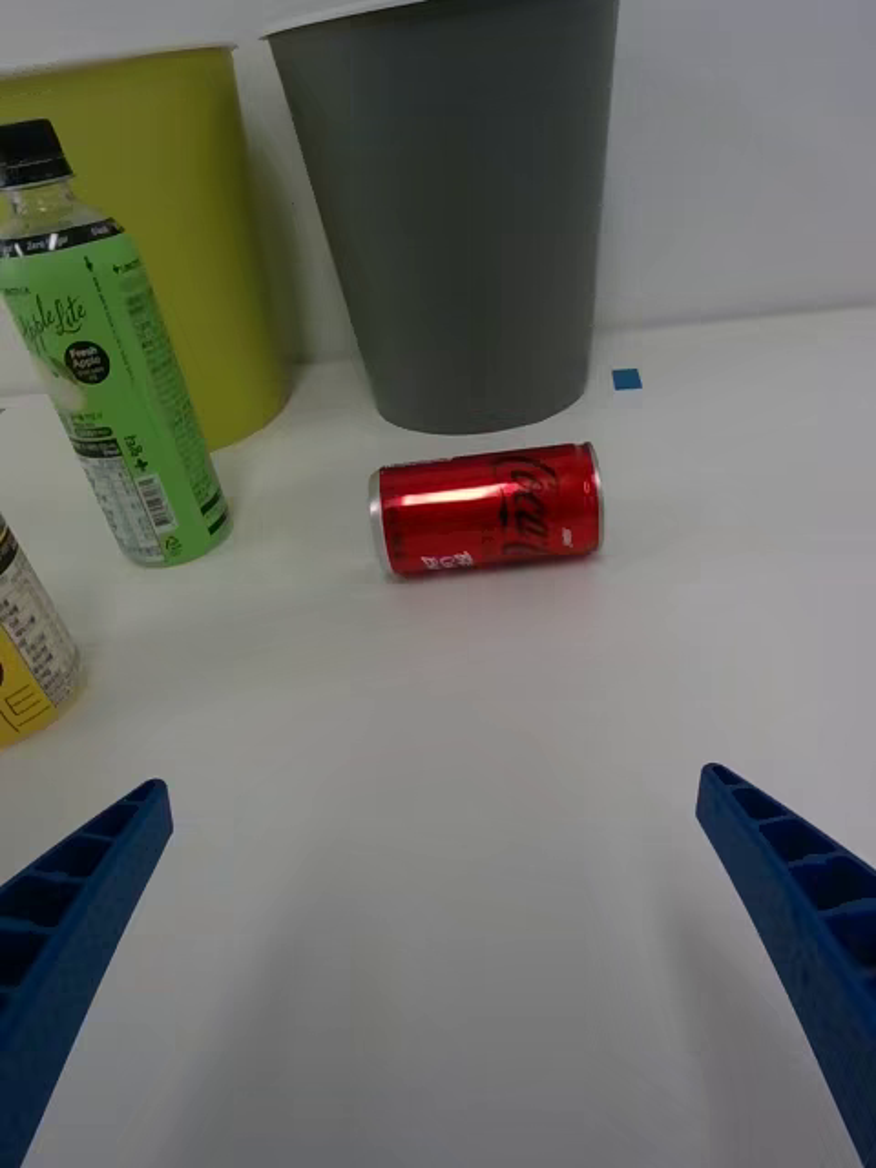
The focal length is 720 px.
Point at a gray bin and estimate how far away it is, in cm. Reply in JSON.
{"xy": [455, 221], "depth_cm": 39.1}
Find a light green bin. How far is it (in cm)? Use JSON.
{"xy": [176, 239], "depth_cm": 42.3}
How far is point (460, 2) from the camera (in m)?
0.323
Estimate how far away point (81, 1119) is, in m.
0.183
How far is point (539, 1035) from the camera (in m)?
0.185
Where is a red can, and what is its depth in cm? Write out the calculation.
Location: (486, 508)
Edges: (380, 525), (601, 497)
Size in pixels = √((601 - 380)² + (525 - 497)²) = 223 px
Physical size ≈ 10.0 cm
Distance = focal length · physical size / size in pixels = 720 · 10.0 / 223 = 32.3 cm
